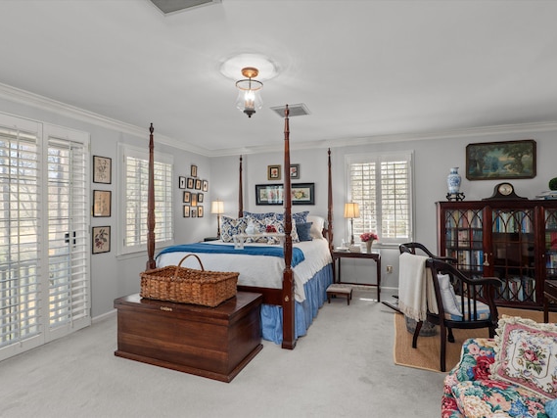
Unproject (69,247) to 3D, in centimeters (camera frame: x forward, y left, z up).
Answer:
(354, 224, -41)

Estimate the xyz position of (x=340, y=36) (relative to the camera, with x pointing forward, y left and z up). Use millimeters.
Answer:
(2146, -400, 1118)

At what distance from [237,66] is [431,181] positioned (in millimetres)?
3567

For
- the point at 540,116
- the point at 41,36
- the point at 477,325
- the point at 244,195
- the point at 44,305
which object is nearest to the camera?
the point at 41,36

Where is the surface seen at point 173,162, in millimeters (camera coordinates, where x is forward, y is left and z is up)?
(5237, 1659, 743)

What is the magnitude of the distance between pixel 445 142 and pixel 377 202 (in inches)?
50.9

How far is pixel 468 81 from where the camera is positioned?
2.92 metres

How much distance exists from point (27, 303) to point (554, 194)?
5938 mm

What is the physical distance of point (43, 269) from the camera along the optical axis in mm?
3274

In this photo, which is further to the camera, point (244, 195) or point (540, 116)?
point (244, 195)

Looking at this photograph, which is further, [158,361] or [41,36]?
[158,361]

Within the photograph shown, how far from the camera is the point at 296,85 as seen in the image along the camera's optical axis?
118 inches

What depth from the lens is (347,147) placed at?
5.35m

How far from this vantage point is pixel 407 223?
16.4 feet

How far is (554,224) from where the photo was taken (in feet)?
13.4

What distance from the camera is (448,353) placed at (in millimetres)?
3003

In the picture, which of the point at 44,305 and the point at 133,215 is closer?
the point at 44,305

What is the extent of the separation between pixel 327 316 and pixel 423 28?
3155mm

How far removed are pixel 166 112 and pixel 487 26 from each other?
3125mm

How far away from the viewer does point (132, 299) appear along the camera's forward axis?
303 centimetres

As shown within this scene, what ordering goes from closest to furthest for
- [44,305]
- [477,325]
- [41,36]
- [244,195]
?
[41,36], [477,325], [44,305], [244,195]

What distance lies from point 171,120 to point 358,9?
9.67 ft

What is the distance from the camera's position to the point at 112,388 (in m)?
2.48
